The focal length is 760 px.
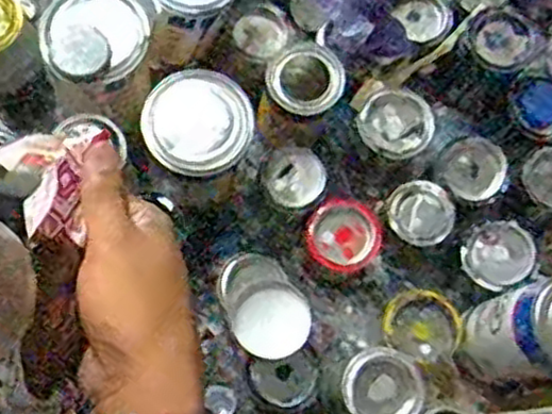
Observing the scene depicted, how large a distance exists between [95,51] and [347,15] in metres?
0.249

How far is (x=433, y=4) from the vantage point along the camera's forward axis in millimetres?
848

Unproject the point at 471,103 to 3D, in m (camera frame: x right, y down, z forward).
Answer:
(0.206, -0.109, 0.848)

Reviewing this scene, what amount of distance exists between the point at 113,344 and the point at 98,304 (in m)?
0.020

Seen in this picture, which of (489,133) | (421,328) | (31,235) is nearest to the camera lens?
(31,235)

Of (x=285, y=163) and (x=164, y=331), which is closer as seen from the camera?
(x=164, y=331)

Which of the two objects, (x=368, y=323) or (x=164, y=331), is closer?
(x=164, y=331)

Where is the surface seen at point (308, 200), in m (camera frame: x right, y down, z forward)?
(0.032, -0.006, 0.786)

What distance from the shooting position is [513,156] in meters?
0.840

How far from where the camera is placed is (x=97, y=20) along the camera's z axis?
0.732 meters

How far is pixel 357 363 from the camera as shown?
71.2 cm

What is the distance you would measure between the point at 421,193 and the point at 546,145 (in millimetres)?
147

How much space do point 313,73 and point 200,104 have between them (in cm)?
14.6

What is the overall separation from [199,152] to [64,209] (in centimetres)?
35.3

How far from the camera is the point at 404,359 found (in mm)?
713

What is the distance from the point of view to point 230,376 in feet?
2.615

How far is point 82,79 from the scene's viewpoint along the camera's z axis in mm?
718

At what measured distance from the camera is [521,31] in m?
0.828

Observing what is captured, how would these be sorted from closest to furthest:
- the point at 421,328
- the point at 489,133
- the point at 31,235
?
the point at 31,235 < the point at 421,328 < the point at 489,133

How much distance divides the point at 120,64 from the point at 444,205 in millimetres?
349

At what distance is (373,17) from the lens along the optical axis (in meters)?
0.783

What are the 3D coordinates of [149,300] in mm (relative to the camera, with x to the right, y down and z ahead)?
(-61, 45, 361)

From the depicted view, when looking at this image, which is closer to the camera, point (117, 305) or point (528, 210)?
point (117, 305)
